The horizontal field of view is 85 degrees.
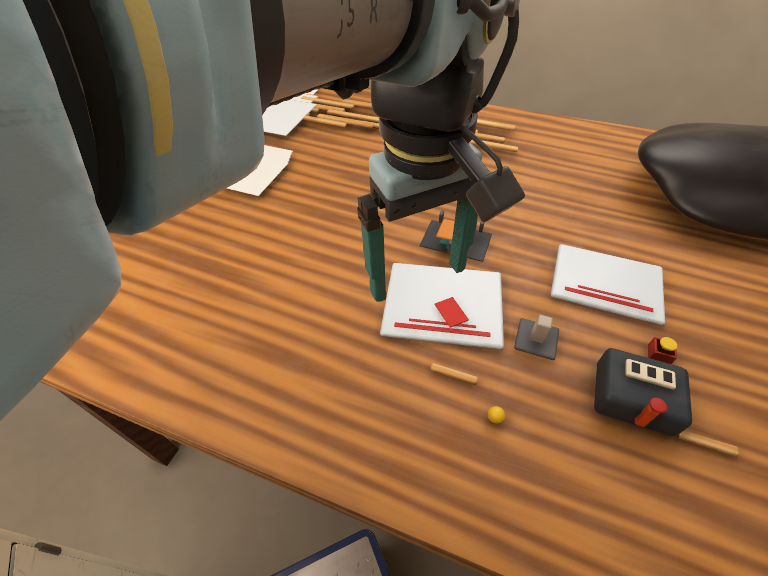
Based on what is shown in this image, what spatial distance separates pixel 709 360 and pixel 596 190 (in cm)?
47.3

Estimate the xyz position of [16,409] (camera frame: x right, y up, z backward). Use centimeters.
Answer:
(-130.9, -43.3, -149.1)

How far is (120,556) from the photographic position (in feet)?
3.916

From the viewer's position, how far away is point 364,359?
28.75 inches

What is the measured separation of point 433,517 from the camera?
56.9cm

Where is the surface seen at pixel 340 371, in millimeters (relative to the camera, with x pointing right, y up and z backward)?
(-74, -143, -716)

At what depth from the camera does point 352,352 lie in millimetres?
740

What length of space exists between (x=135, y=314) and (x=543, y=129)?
1.136 meters

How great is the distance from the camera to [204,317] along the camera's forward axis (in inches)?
31.39

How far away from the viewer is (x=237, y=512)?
1260 mm

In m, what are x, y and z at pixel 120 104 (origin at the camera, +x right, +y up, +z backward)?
(-0.039, 0.027, -0.061)

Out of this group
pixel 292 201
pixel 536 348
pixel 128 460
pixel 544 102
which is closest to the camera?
pixel 536 348

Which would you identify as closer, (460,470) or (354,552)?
(460,470)

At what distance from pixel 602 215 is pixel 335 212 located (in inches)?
24.22

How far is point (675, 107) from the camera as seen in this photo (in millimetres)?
1867

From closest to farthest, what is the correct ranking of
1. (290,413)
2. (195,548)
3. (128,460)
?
(290,413), (195,548), (128,460)

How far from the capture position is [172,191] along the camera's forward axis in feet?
0.247

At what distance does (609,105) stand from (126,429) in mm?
2299

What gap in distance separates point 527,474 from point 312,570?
712 millimetres

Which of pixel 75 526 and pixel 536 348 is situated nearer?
pixel 536 348

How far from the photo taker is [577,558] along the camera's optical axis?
53.5 cm

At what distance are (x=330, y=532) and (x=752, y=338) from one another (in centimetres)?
112.7

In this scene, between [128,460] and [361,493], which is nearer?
[361,493]
